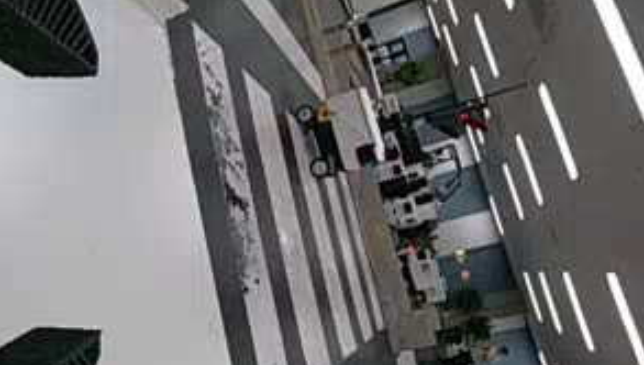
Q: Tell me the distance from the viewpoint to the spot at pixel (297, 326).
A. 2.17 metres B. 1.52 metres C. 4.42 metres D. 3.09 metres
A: D
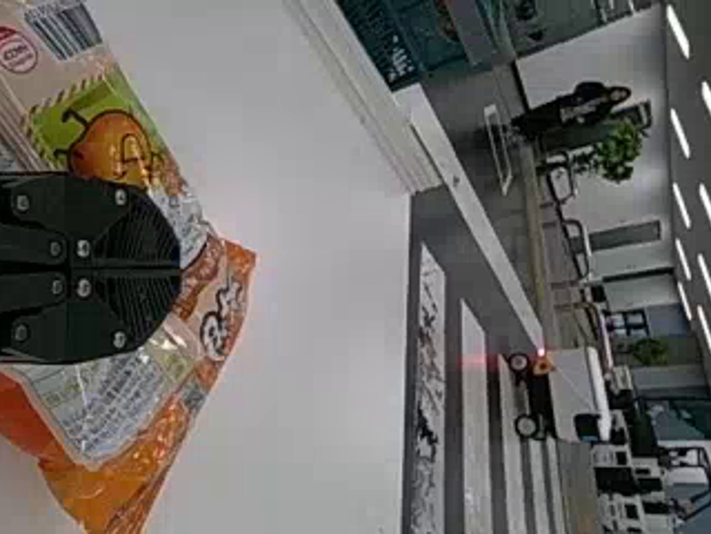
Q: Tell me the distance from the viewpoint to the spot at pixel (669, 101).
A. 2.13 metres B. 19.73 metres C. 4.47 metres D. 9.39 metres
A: D
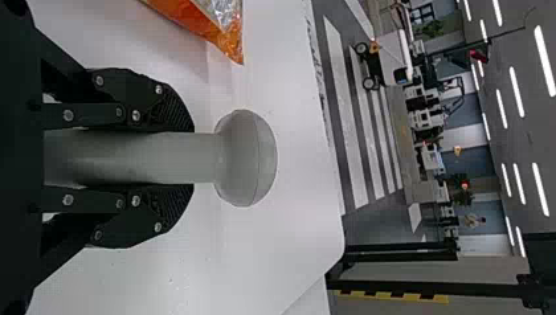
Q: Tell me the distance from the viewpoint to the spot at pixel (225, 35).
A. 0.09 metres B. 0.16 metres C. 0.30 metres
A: C
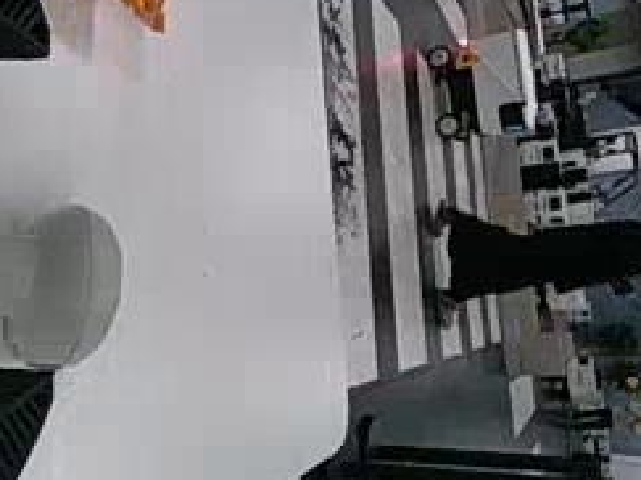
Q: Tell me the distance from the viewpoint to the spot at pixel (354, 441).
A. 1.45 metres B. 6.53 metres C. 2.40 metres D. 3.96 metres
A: C
